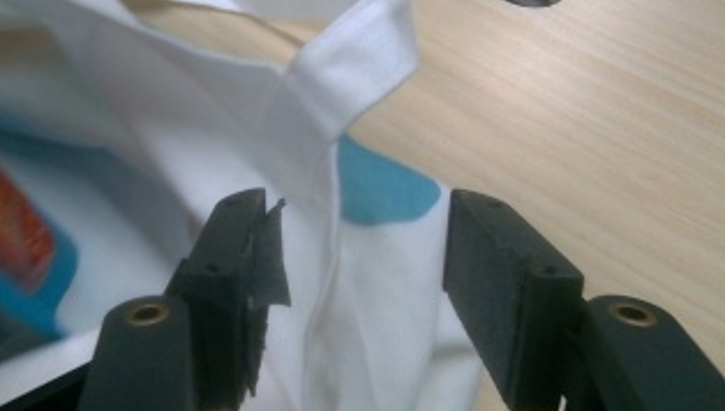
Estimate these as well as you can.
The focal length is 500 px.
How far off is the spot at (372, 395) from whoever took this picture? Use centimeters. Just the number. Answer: 16.8
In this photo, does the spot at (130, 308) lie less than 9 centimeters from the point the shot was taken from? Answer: yep
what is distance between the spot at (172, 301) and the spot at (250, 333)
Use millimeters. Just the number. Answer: 16
